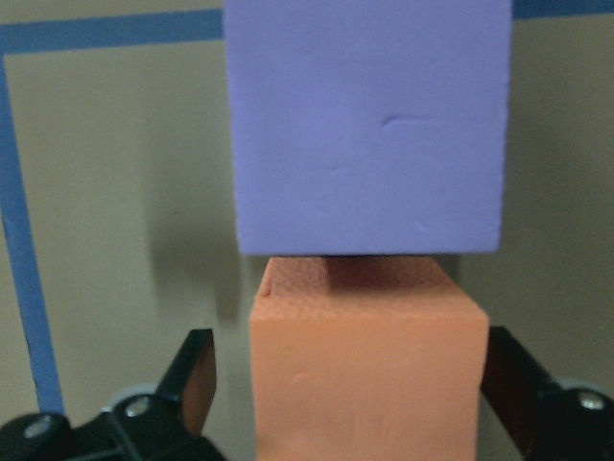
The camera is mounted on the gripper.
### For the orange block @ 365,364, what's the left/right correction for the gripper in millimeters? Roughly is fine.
right 2mm

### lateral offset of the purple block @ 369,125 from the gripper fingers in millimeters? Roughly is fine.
right 2mm

